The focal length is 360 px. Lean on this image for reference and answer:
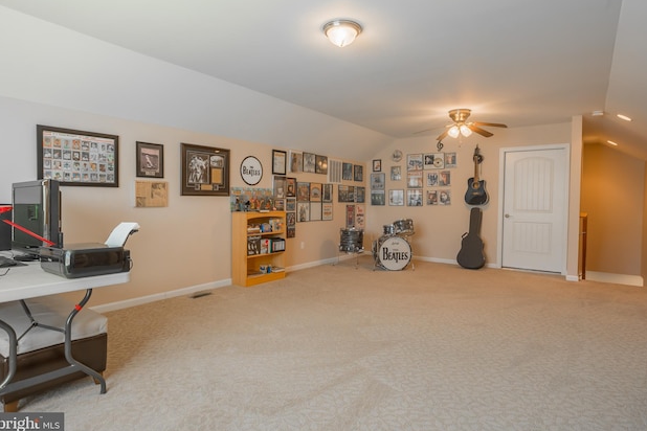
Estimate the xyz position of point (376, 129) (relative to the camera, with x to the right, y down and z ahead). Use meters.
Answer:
(0.97, -1.59, 6.67)

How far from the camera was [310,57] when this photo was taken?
3365 mm

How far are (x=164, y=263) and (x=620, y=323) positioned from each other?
4980 mm

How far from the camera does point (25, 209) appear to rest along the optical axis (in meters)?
2.53

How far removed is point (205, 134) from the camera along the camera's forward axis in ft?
15.8

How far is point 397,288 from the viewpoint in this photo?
5.05 metres

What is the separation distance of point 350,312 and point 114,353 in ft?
7.28

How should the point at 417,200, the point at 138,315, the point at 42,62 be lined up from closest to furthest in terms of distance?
the point at 42,62 < the point at 138,315 < the point at 417,200

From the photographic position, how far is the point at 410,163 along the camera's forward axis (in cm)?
741

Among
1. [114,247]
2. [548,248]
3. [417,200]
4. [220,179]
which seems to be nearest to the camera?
[114,247]

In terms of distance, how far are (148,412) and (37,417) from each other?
59 cm

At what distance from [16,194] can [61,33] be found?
134 centimetres

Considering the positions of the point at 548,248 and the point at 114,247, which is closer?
the point at 114,247

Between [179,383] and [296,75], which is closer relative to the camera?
[179,383]

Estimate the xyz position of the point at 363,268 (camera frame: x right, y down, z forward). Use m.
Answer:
(0.72, 0.94, 6.49)

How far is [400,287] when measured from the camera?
510 cm

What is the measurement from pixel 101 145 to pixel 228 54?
5.54ft

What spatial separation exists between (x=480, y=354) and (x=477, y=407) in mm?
813

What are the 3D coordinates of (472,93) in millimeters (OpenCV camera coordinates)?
(1810, -1480, 4387)

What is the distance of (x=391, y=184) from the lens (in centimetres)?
772

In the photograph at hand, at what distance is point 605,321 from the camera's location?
3.68m

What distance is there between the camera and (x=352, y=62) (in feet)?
11.4

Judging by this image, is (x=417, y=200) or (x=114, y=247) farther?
(x=417, y=200)
